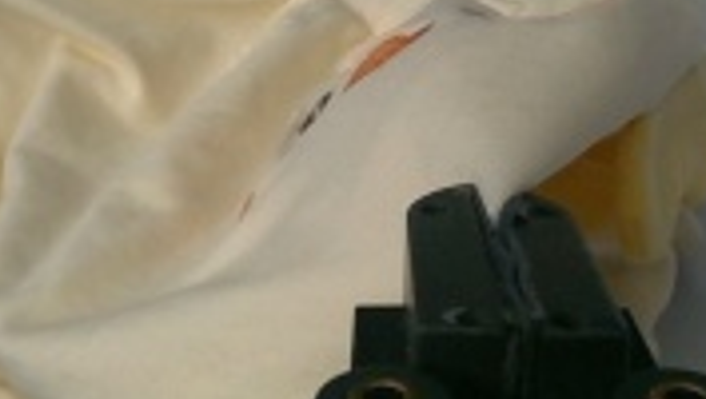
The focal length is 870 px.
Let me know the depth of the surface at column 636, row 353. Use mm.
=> 81 mm.
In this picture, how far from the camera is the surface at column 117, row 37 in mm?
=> 285 mm.
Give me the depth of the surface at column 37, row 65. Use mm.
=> 292 mm.
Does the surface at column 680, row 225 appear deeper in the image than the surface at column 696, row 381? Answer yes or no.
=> Yes.
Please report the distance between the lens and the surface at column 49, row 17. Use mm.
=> 286 mm.
